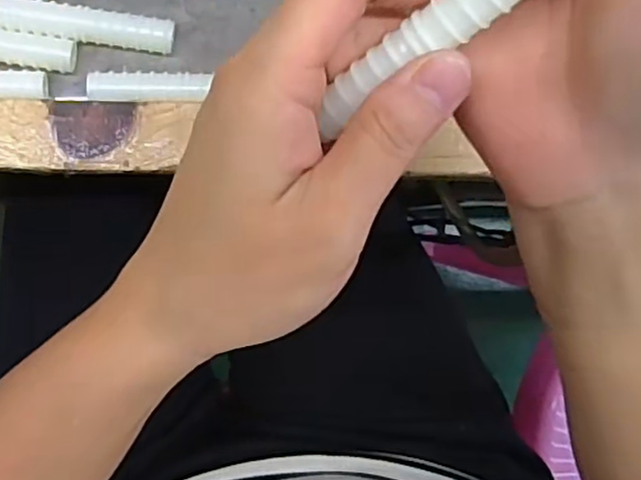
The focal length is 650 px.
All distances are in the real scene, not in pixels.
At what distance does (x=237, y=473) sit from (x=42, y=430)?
18.6cm

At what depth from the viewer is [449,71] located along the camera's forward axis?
0.578 ft

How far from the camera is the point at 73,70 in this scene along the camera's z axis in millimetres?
264

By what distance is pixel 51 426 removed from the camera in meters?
0.195

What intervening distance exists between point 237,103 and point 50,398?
0.368 feet

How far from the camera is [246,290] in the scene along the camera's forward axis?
174 mm

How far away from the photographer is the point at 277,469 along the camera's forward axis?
0.365m

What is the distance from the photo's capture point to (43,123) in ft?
0.806

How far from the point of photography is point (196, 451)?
0.380 metres

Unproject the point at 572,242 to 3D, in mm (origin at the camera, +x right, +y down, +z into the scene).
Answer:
(69, 1, 205)

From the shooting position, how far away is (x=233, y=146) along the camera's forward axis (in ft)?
0.545

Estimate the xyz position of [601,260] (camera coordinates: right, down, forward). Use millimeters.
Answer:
(76, 6, 206)

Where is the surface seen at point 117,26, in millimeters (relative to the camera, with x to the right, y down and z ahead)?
(-86, -89, 260)

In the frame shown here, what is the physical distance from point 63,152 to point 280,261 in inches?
5.02

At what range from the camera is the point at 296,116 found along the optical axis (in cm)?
17.0

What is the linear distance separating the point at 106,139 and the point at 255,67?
0.111 m

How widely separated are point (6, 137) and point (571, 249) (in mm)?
204

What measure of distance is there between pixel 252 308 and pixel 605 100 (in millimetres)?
103
